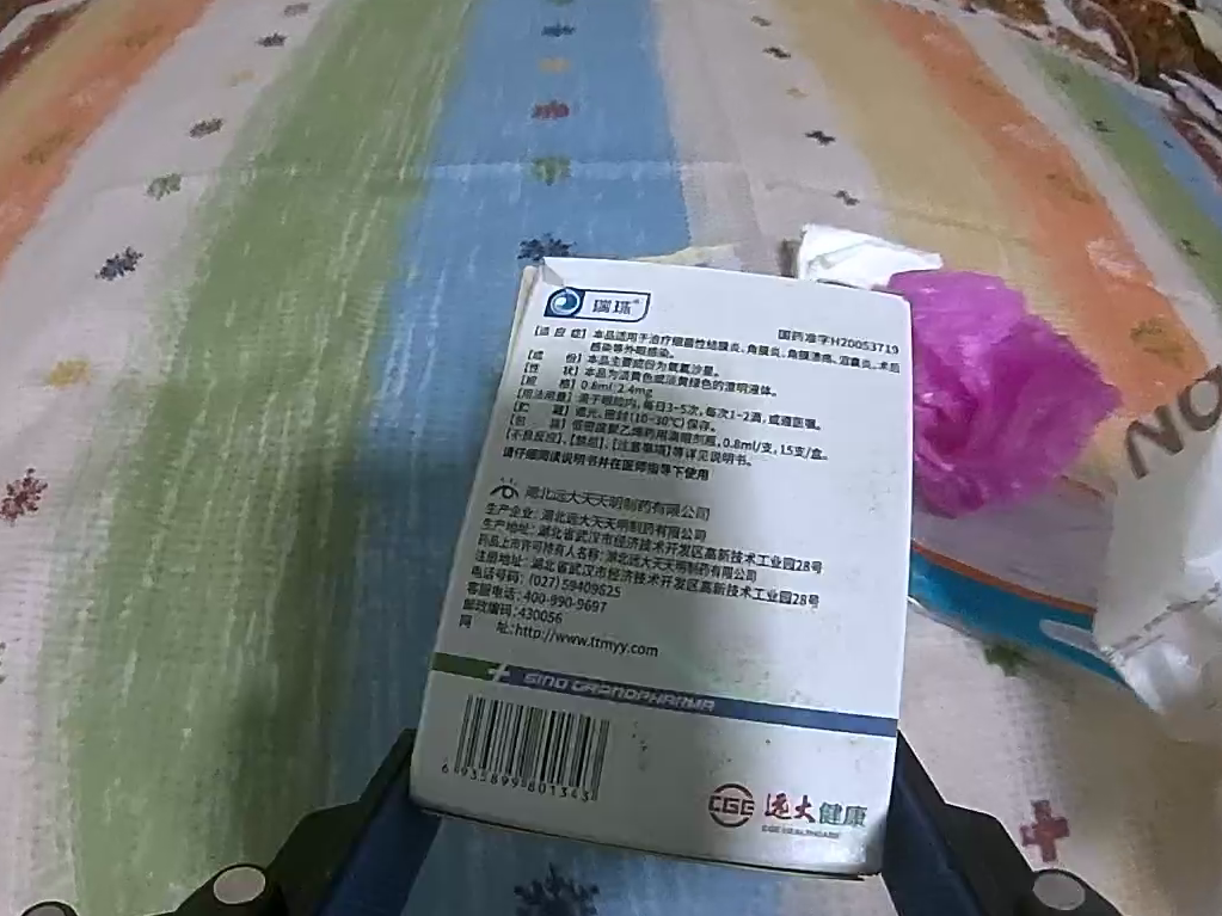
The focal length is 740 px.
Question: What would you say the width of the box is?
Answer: Measured across, the box comes to 69 millimeters.

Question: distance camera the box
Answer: In this image, the depth of the box is roughly 108 millimeters.

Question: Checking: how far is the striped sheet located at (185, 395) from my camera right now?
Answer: Measured from the camera, the striped sheet is 216 millimeters away.

